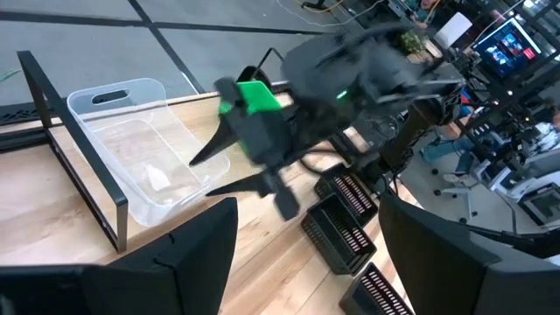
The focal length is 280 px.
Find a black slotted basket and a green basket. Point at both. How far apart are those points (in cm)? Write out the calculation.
Black slotted basket: pixel (343, 182), depth ≈ 75.2 cm
Green basket: pixel (259, 97), depth ≈ 64.0 cm
Difference in the image plane ≈ 29.3 cm
Depth difference = 75.2 - 64.0 = 11.2 cm
Total distance = √(difference in the image plane² + depth difference²) = √(29.3² + 11.2²) = 31.4 cm
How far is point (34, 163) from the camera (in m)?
0.397
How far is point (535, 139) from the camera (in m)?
2.421
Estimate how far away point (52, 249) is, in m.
0.354
